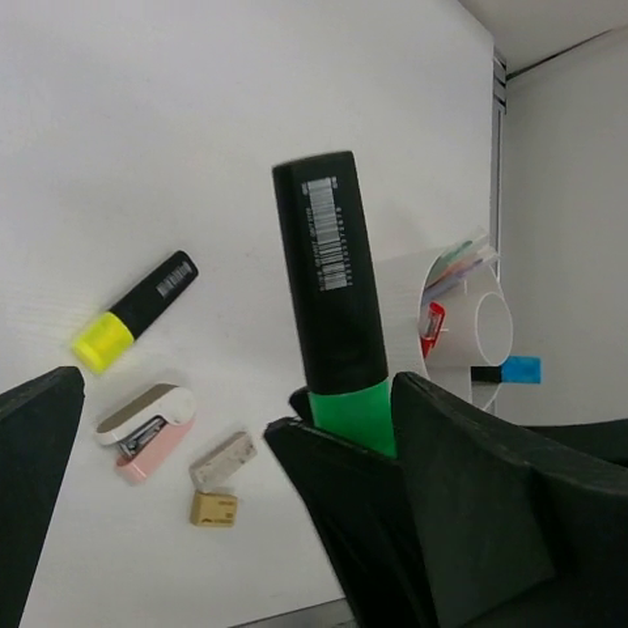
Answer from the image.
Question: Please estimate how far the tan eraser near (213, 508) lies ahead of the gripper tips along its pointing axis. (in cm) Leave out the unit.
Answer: 4.8

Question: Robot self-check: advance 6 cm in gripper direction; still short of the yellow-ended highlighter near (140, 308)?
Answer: yes

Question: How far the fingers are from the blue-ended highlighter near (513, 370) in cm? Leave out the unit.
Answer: 39.2

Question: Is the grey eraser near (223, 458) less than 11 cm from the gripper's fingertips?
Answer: no

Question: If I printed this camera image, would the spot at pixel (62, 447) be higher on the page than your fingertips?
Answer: no

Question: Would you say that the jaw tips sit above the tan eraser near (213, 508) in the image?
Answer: yes

